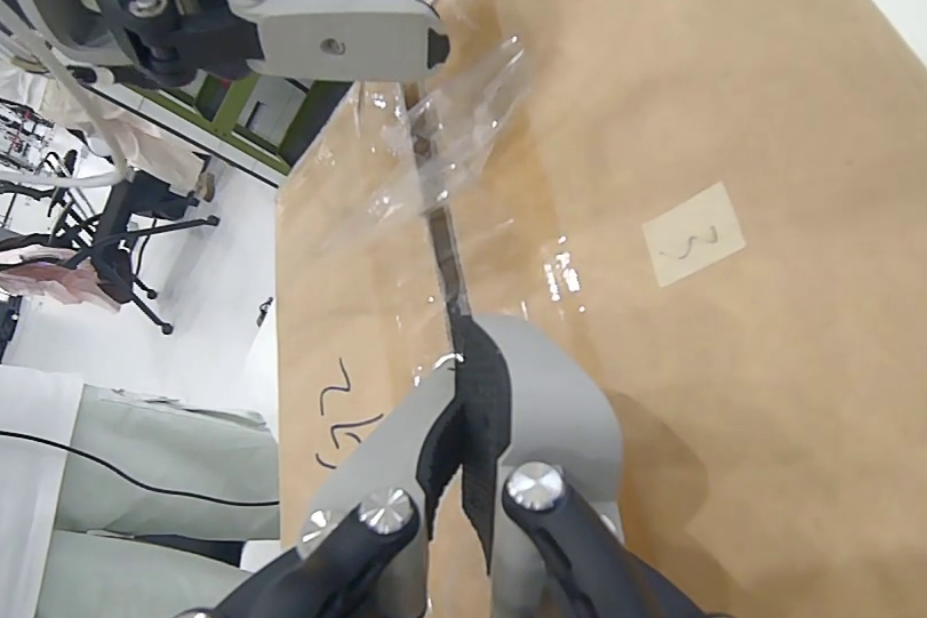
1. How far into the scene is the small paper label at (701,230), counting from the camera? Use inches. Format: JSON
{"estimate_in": 4.9}
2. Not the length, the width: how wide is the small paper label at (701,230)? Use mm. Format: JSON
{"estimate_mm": 20}
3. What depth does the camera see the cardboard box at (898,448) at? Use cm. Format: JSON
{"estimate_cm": 8.9}
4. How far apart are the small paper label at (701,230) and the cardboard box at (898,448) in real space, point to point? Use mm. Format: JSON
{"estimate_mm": 61}
